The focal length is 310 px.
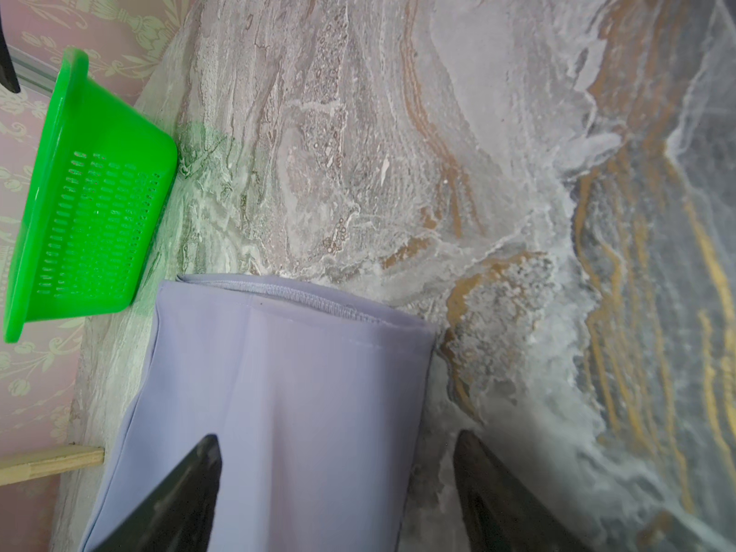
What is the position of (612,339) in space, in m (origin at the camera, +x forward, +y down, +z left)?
(0.089, 0.016, -0.063)

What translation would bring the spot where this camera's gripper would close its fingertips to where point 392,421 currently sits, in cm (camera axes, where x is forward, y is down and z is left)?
(2.3, 0.2, -1.8)

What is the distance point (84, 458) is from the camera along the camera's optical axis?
11.90 inches

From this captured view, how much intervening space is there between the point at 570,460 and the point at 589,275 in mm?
47

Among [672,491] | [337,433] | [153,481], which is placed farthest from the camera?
[153,481]

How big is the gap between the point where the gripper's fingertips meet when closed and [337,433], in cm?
3.9

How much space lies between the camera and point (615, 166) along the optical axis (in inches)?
3.69

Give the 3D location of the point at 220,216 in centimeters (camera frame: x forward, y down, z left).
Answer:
(23.5, -4.4, 11.8)

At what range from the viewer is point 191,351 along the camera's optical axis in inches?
8.78

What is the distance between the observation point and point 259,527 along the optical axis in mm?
152

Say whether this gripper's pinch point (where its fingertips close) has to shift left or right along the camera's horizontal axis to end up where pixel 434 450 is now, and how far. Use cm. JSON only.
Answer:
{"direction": "right", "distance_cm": 3.1}

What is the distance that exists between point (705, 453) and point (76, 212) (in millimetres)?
385

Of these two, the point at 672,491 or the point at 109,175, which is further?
the point at 109,175

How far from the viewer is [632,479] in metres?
0.082

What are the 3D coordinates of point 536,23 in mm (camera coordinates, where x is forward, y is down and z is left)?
(113, -82, -58)

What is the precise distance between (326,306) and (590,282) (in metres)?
0.100

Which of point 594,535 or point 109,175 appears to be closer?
point 594,535

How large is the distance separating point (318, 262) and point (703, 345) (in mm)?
132

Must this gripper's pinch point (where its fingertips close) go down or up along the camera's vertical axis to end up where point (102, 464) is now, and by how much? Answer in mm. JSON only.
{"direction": "down", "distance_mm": 144}

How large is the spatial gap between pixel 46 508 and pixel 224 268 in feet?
1.744

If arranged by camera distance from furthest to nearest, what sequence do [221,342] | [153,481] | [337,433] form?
[153,481]
[221,342]
[337,433]

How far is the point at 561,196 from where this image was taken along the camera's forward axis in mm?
100

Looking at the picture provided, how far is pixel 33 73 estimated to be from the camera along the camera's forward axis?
474mm

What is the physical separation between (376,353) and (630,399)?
0.245 feet

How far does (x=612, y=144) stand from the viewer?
95mm

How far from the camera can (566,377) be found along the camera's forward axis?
9.3cm
